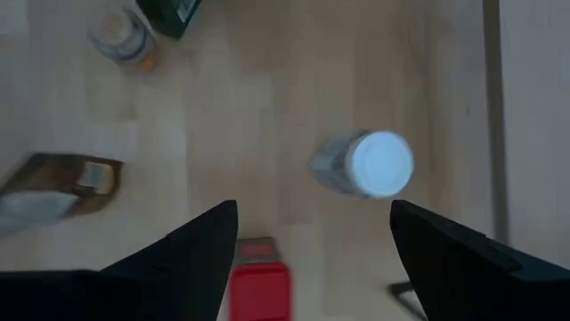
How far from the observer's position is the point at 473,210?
334 millimetres

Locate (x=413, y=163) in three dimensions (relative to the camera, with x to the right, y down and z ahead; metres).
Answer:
(0.139, 0.002, 0.320)

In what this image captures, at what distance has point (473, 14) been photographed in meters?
0.33

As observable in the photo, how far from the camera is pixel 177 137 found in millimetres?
277

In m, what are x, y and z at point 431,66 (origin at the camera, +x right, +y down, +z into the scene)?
(0.161, -0.106, 0.323)

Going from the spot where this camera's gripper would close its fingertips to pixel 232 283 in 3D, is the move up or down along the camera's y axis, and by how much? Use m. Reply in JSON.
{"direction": "down", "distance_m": 0.070}

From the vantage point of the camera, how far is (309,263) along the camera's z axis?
301 mm

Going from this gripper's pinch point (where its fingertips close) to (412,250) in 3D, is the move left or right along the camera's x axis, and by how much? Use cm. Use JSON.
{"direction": "right", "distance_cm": 2.9}

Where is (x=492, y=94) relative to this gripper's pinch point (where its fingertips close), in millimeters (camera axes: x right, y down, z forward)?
(113, -59, 63)

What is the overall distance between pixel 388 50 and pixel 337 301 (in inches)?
10.81

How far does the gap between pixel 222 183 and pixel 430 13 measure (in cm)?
29.3

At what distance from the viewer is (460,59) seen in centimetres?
32.9

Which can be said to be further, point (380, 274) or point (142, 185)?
point (380, 274)

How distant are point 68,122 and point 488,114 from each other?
44.1 cm

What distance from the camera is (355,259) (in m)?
0.31

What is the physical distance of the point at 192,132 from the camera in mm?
279

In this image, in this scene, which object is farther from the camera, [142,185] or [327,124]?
[327,124]

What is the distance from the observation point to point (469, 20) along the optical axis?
1.084 feet

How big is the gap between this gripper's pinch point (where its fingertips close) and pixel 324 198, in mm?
197

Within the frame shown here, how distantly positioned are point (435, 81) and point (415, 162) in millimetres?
94

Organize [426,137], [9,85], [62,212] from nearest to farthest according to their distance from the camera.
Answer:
1. [62,212]
2. [9,85]
3. [426,137]

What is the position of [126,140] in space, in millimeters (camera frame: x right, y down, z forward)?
(-150, -20, 269)

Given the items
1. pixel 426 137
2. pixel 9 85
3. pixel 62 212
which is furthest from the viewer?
pixel 426 137

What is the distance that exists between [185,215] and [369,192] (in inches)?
6.94

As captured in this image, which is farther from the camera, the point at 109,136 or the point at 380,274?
the point at 380,274

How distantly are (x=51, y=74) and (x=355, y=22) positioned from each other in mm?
296

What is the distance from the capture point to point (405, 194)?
319 mm
